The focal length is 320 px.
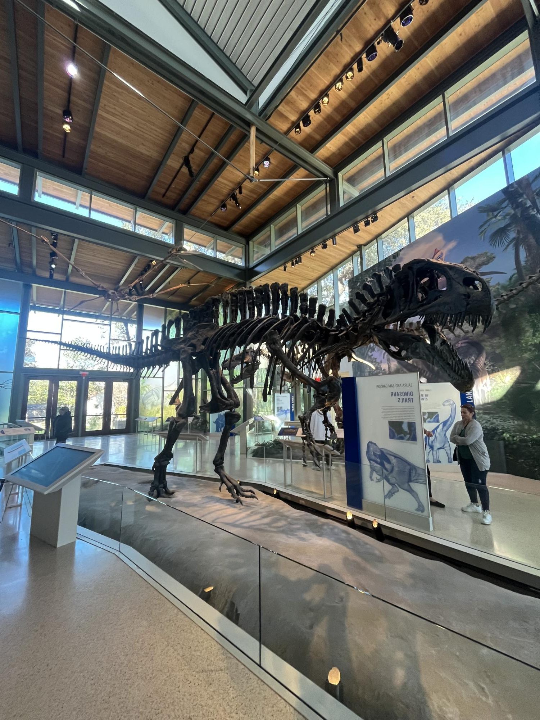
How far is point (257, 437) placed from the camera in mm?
8773

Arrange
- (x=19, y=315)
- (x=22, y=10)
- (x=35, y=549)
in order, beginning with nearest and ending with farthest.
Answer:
(x=35, y=549)
(x=22, y=10)
(x=19, y=315)

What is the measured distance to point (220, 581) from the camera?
96.4 inches

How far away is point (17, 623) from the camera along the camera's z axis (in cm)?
214

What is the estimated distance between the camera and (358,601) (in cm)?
148

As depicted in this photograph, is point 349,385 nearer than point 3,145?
Yes

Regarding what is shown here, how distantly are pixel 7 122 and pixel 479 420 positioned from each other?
12.9 m

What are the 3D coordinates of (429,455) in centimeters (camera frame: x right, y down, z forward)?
(351, 211, 711)

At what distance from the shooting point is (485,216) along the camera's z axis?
684 cm

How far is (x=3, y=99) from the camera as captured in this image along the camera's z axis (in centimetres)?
730

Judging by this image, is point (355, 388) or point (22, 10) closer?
point (355, 388)

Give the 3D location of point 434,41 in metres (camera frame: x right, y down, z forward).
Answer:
(3.24, -6.30, 6.38)

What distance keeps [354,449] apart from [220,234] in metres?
10.5

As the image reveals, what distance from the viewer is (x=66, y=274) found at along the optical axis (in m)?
12.3

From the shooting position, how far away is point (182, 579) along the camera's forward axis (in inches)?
104

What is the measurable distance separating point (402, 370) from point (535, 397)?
3.38 meters

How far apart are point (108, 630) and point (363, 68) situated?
9.91 meters

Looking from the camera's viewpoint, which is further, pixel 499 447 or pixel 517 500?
pixel 499 447

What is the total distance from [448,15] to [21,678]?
10.3 m

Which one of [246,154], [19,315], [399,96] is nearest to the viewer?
[399,96]

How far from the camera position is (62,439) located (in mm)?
8586

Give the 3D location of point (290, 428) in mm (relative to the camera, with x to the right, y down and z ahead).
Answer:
(419, 1422, 6711)

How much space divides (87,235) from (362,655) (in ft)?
35.4
